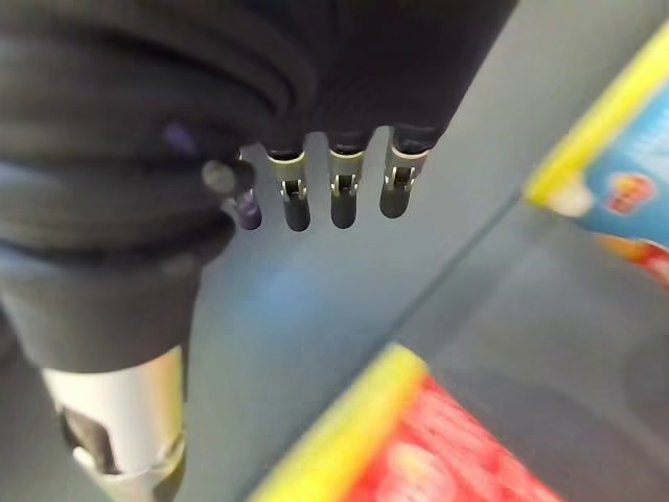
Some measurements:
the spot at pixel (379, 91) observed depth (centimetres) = 6.3
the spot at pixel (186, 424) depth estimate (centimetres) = 26.3
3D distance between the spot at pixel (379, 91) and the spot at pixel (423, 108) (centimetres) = 1.3
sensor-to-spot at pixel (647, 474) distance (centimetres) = 19.7
